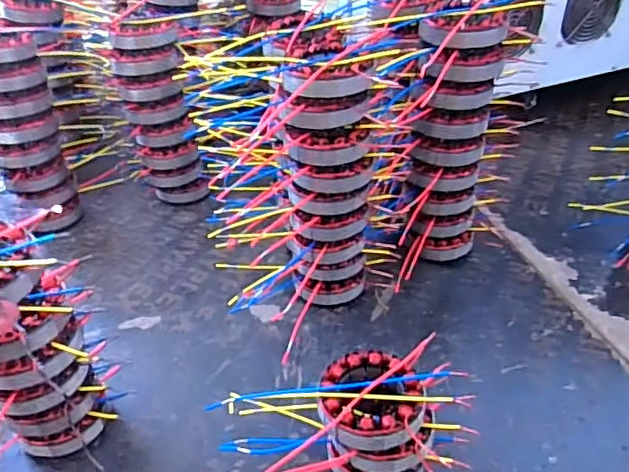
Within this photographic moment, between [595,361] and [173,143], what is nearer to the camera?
[595,361]

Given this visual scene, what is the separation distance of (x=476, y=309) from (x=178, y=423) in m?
0.351

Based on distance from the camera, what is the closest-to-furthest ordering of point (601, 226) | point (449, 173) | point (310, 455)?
point (310, 455) < point (449, 173) < point (601, 226)

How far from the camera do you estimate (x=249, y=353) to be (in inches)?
24.46

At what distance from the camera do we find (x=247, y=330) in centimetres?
65.0

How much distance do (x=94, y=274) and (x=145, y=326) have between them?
0.409 feet

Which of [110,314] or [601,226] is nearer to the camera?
[110,314]

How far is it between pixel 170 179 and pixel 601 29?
0.756 m

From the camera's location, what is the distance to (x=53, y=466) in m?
0.513

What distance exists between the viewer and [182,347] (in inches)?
24.77

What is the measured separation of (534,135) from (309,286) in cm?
55.1

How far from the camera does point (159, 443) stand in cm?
53.2

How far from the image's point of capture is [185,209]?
853 millimetres

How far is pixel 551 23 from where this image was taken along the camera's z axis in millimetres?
937

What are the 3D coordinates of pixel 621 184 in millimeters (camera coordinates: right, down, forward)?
(449, -75, 859)

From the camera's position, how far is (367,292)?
690mm

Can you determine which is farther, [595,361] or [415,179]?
[415,179]

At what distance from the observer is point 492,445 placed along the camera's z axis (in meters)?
0.521

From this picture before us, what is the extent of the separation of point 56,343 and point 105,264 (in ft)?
0.988

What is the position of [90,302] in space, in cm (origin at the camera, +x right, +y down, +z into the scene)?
(-27.6, 8.2, 69.7)

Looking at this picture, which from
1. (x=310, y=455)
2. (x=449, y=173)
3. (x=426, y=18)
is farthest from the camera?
(x=449, y=173)

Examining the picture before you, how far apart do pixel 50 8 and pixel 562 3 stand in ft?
2.549

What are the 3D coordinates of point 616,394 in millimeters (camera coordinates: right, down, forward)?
(291, 153, 558)
